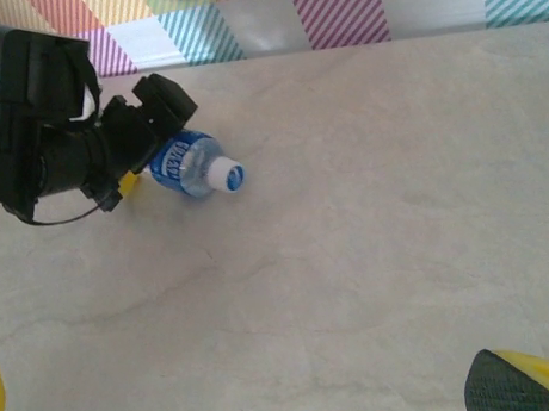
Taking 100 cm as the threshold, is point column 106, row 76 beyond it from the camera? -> No.
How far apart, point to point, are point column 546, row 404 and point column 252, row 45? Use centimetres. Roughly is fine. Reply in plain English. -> I'd say 53 cm.
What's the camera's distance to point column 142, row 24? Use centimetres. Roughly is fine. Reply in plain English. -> Around 57 cm.
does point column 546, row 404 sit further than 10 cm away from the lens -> No.
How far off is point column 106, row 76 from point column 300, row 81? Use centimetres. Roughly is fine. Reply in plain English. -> Looks like 33 cm.
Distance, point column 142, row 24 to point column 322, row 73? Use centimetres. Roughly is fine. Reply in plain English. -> Roughly 24 cm.
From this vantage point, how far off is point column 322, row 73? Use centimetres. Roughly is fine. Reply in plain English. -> Somewhere near 50 cm.
